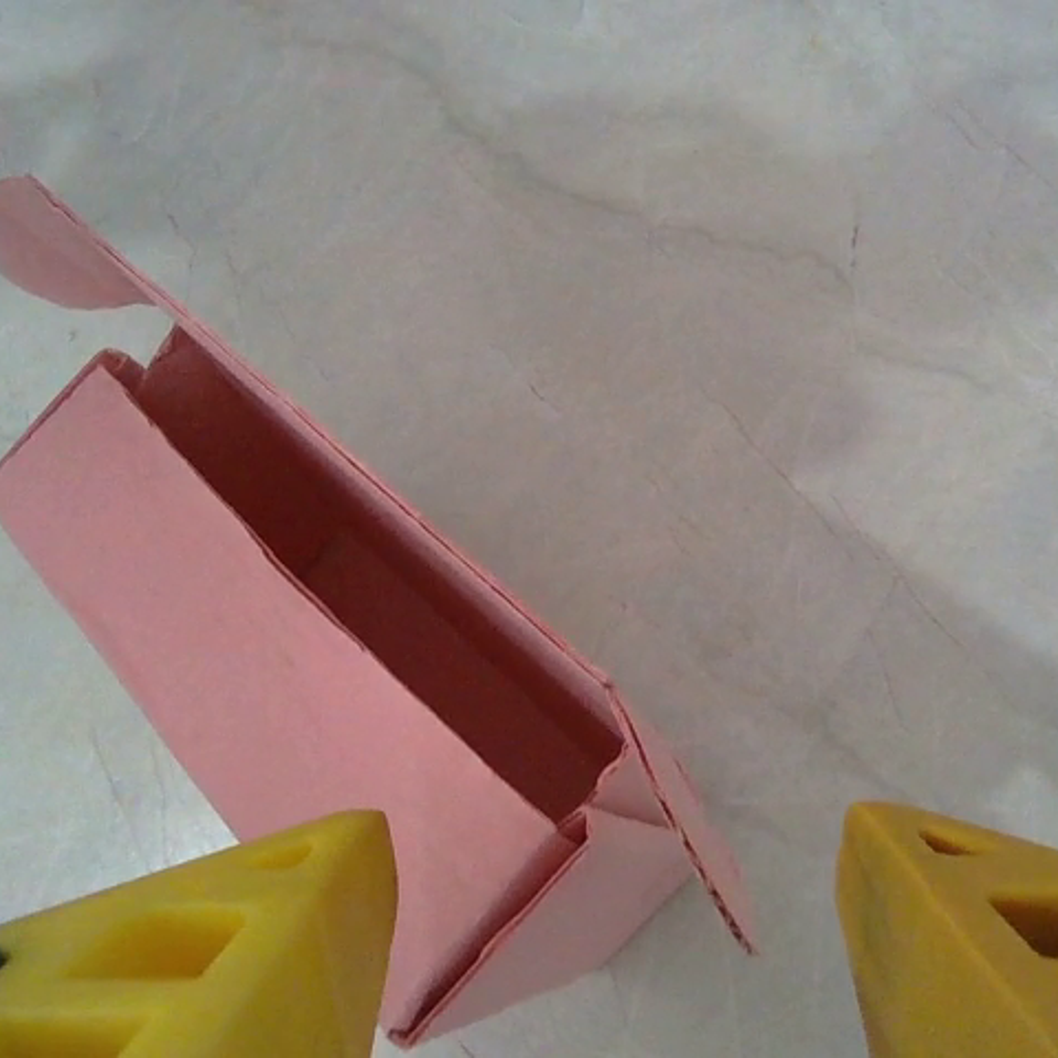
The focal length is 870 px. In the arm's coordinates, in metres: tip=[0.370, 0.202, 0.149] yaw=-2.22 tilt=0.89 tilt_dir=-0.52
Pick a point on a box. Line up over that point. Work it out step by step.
Box: pixel (281, 640)
Spot straight below the gripper: (704, 889)
Gap right in the image: about -0.063 m
Gap up in the image: about 0.039 m
Image right, in the arm's axes = (cos(yaw), sin(yaw)) = (cos(-2.22), sin(-2.22)) = (-0.605, -0.797)
Image up, in the arm's axes = (-sin(yaw), cos(yaw)) = (0.797, -0.605)
Move = gap right * image right + gap up * image up = -0.063 * (-0.605, -0.797) + 0.039 * (0.797, -0.605) = (0.069, 0.027) m
New position = tip + move = (0.370, 0.202) + (0.069, 0.027) = (0.439, 0.229) m
Distance to move = sqrt(0.069^2 + 0.027^2) = 0.074 m
Lined up to begin with (within 0.02 m)? 0.074 >= 0.02, so no
